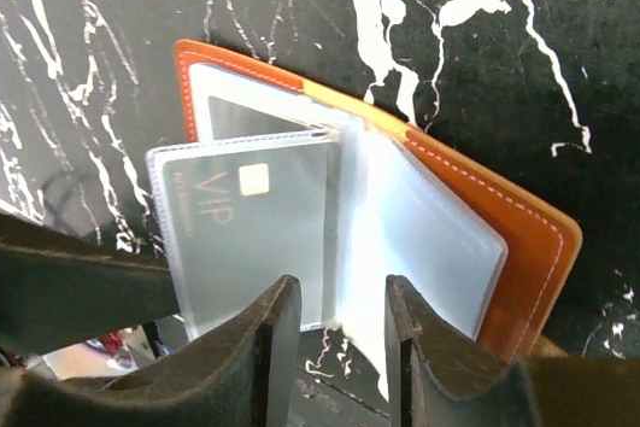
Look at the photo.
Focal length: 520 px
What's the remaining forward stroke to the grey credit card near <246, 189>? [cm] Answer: 3.3 cm from the fingertips.
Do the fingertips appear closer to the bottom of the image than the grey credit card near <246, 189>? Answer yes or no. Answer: Yes.
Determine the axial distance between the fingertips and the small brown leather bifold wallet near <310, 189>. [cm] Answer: Approx. 3.9 cm.
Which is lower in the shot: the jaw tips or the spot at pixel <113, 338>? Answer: In the shot, the spot at pixel <113, 338> appears lower than the jaw tips.
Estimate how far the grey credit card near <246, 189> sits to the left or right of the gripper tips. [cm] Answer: I'd say 3.0 cm to the left.
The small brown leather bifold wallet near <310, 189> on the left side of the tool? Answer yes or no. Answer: Yes
